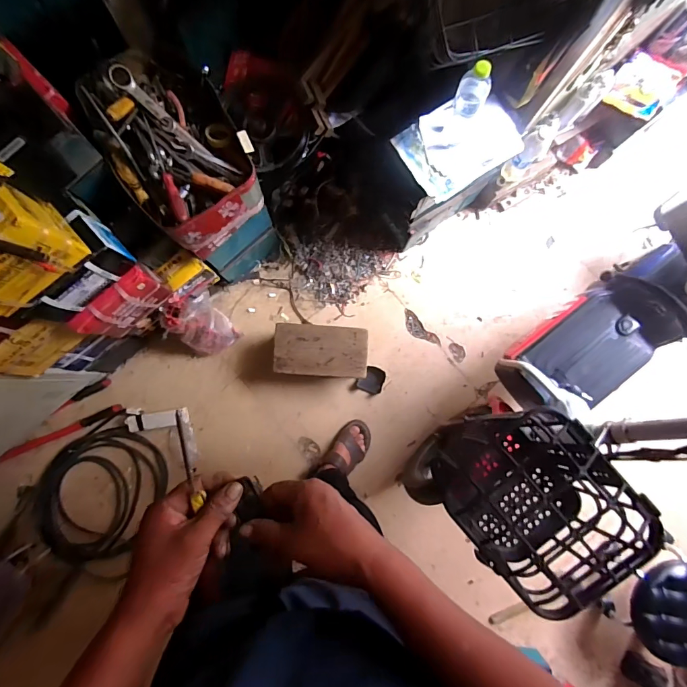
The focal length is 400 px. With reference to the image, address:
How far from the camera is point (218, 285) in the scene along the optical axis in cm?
132.8

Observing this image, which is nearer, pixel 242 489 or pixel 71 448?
pixel 242 489

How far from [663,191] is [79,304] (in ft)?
5.818

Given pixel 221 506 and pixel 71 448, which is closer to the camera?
pixel 221 506

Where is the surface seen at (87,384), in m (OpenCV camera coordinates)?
(-0.844, 0.134, 1.307)

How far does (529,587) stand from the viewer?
78.1 centimetres

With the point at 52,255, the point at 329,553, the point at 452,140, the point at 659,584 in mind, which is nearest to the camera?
the point at 329,553

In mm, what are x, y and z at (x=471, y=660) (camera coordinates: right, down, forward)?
(107, 264, 330)

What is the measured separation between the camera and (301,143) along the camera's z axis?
3.725ft

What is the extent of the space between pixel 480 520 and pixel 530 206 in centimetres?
113.1

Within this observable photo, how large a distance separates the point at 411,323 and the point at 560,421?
0.761m

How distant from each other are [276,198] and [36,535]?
133.0 cm

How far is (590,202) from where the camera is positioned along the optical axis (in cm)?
145.2

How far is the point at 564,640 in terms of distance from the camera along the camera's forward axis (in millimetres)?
1404

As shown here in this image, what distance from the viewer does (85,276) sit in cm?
78.1

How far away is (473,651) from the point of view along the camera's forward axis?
333 mm

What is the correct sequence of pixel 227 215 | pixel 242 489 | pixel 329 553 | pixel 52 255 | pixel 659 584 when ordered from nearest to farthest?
pixel 329 553 < pixel 242 489 < pixel 52 255 < pixel 227 215 < pixel 659 584

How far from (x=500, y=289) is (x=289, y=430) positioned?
90.6cm

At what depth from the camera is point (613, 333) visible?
3.622 feet

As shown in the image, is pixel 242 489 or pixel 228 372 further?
pixel 228 372

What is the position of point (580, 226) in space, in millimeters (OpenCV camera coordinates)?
(869, -428, 1452)

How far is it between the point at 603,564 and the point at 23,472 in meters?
1.620

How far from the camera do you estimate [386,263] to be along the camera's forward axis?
1.406m
